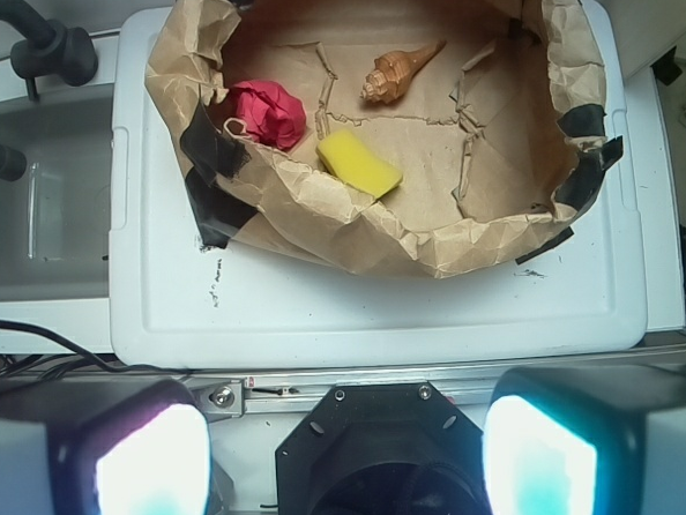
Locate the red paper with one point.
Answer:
[267,113]

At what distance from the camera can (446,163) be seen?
0.271 meters

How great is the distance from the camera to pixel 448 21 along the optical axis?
27.8cm

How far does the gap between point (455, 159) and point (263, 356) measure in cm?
19.4

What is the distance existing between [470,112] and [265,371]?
0.237m

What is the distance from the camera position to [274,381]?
0.266 meters

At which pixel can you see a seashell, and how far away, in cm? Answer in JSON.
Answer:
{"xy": [399, 67], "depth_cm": 26.5}

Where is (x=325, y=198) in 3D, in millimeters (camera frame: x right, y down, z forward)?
(-8, -27, 176)

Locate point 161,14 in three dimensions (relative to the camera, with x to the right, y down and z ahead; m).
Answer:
(-0.142, -0.191, 0.284)

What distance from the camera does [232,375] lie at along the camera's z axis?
0.873 ft

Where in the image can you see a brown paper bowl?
[329,211]

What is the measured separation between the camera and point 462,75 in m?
0.275

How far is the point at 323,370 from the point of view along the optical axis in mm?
268

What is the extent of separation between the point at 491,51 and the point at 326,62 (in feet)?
0.397

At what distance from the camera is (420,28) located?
28.0 cm

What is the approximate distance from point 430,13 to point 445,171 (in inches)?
4.72

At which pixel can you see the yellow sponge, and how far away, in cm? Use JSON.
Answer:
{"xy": [358, 163], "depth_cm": 25.3}

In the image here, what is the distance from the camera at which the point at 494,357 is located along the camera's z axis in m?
0.268
